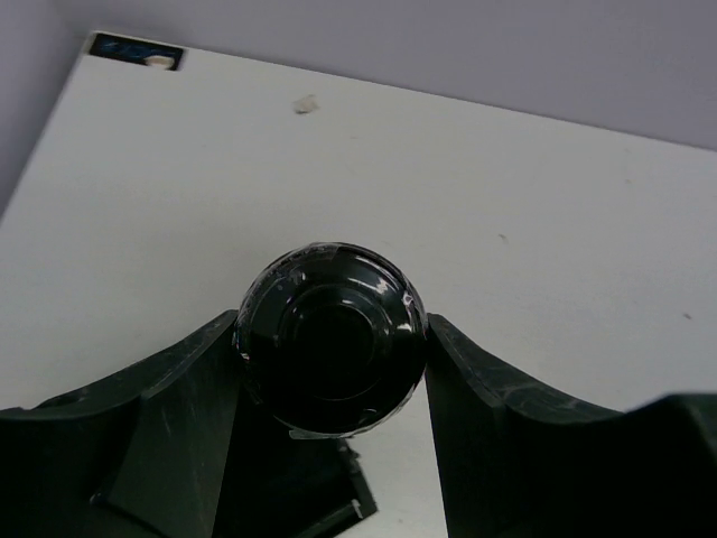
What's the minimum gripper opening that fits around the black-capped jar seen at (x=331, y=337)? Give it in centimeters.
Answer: My estimate is 5.7 cm.
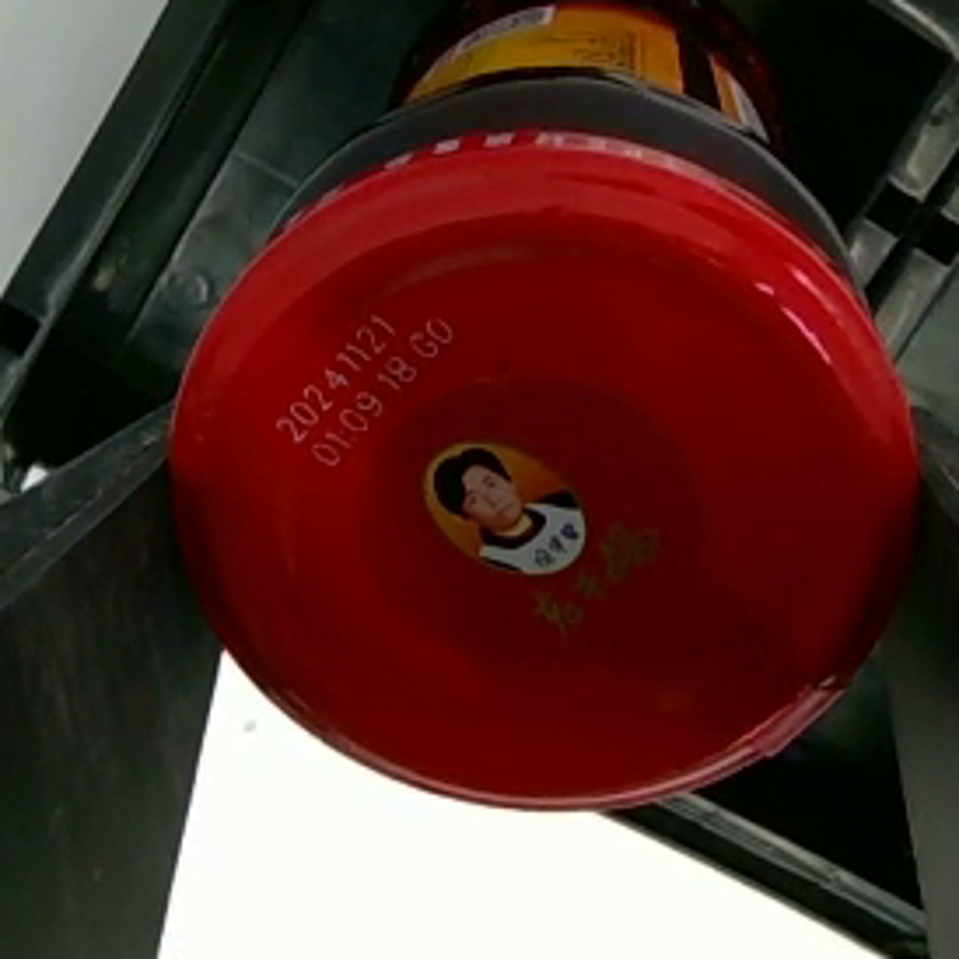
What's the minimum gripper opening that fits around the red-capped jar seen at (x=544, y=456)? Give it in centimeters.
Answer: My estimate is 6.3 cm.
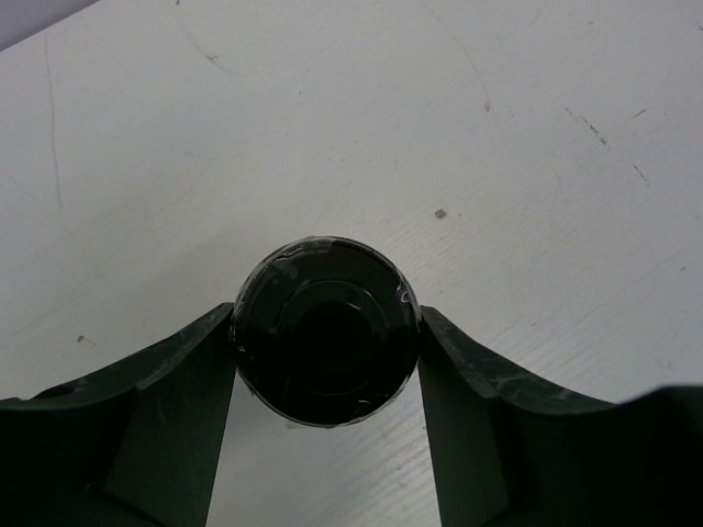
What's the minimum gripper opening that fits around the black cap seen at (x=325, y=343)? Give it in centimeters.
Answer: My estimate is 5.5 cm.
